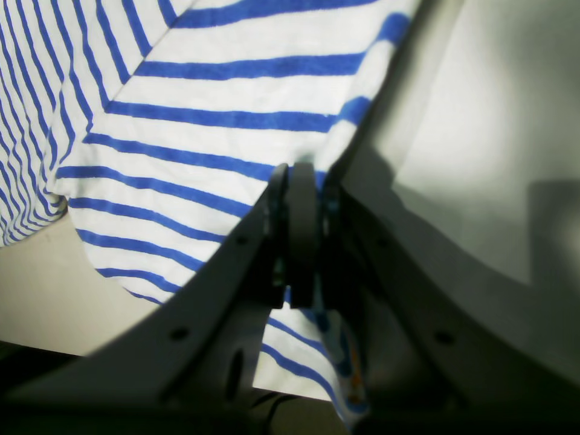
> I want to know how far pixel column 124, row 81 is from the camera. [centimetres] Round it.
I'd estimate 16 centimetres.
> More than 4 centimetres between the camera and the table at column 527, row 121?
Yes
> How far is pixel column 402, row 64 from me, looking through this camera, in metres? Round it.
Estimated at 0.09 metres.
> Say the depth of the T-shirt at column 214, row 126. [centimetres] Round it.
That's 13 centimetres.
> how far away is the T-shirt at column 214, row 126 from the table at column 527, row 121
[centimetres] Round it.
I'd say 11 centimetres.
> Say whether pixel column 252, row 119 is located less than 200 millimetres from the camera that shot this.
Yes
